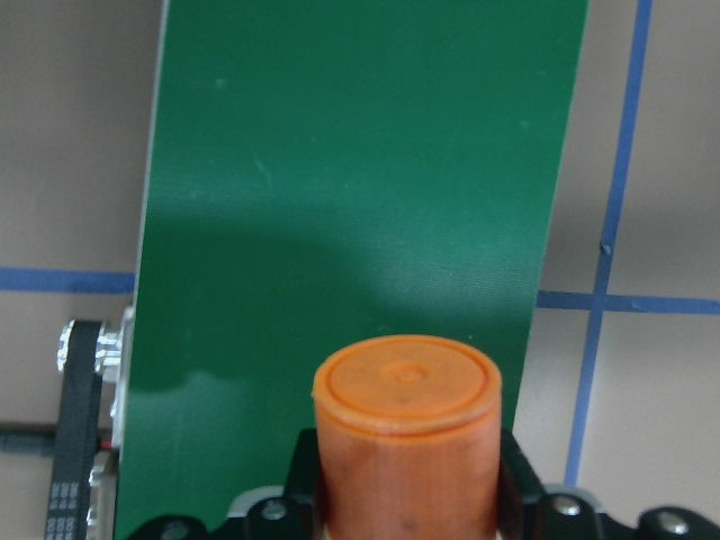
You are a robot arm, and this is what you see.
> From the camera, how far is the point at x=134, y=123?
22.7 centimeters
> Straight-line distance, the point at x=279, y=180 to the point at x=179, y=187?
3.2 centimeters
> Under 30 centimeters from the camera, the point at x=158, y=170?
Yes
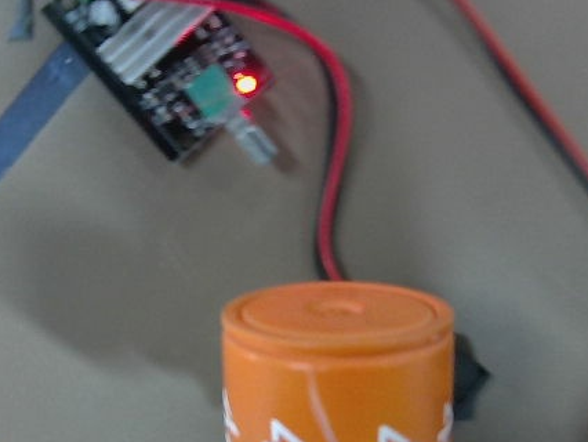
> From the camera, how far is the point at x=417, y=86?
17.9 centimeters
> Straight-line distance, the point at x=315, y=252 to the point at x=515, y=170?
6.2 centimeters
> Under 29 centimeters from the camera, the point at x=515, y=170?
Yes
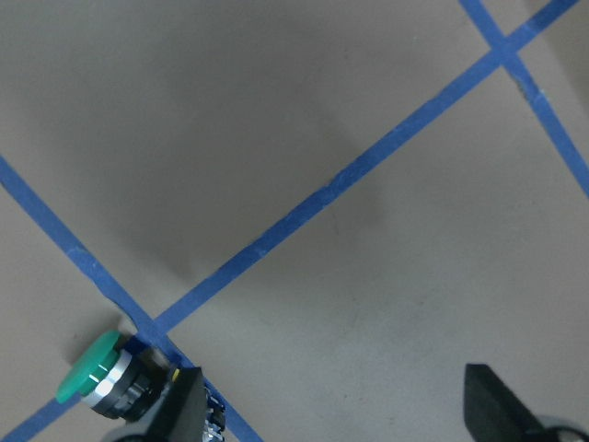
> From the camera, how far is the point at x=99, y=183?
21.3 centimeters
> Straight-line distance, the point at x=179, y=378 to the point at x=99, y=183?
12.0 centimeters
> Under 10 centimeters from the camera, the point at x=177, y=124?
No
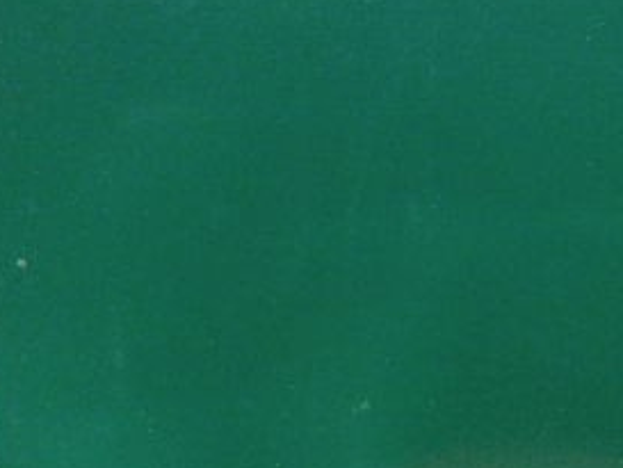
> From the camera, how far is the point at x=427, y=213?
14.2 centimeters
> Straight-line distance, the point at x=457, y=302 to the point at x=297, y=455?
3.0 centimeters
> Under 10 centimeters from the camera, the point at x=297, y=455?
No
